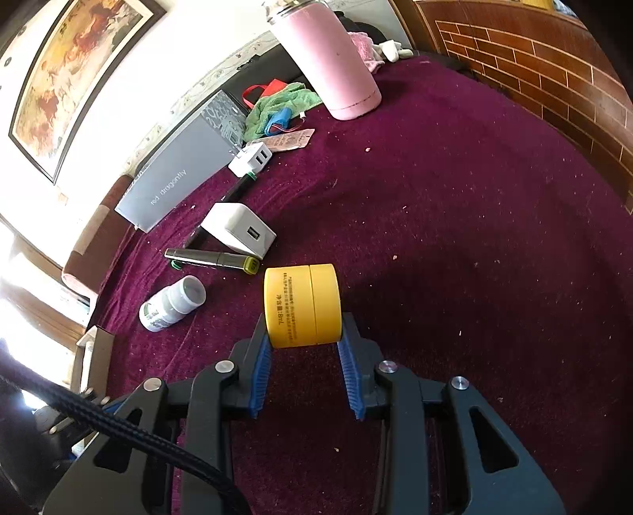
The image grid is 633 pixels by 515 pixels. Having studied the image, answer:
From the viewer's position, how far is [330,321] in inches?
3.85

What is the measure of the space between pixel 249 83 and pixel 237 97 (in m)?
0.10

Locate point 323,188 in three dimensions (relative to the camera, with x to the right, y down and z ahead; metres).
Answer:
(0.016, -0.059, 0.195)

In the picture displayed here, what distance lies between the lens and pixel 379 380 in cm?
7.1

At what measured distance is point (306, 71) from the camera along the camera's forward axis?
0.658 ft

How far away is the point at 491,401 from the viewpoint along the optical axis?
66 mm

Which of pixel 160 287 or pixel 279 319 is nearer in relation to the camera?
pixel 279 319

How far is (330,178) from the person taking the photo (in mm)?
197

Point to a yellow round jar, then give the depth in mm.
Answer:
(302, 305), 98 mm

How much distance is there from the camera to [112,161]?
1.37 metres

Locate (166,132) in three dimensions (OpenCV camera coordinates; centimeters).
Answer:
(-96.3, -89.3, 133.7)

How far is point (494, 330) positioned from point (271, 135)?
0.33 meters

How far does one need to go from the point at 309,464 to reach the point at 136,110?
1937mm

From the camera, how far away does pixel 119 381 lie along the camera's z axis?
0.23m

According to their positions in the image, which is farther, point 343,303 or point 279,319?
point 343,303

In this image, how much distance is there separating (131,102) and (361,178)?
1.83 metres

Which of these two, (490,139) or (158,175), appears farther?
(158,175)

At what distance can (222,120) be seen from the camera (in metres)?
0.34
